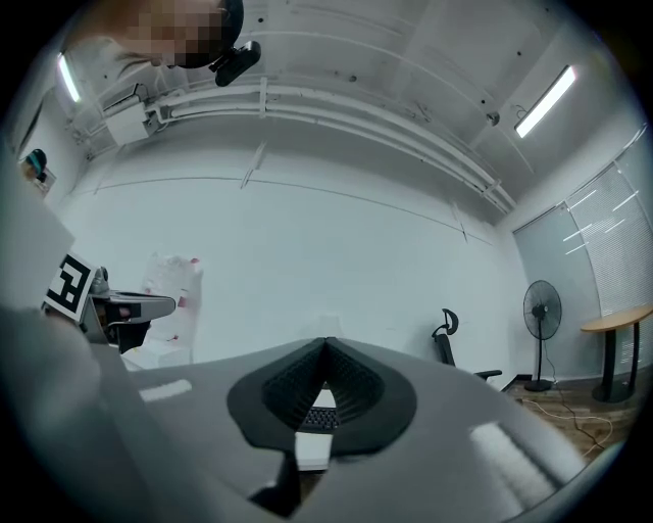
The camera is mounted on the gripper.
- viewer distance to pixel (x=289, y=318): 0.88 m
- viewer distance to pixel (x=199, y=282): 0.82 m
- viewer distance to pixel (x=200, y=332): 0.72 m
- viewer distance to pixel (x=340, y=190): 1.36 m
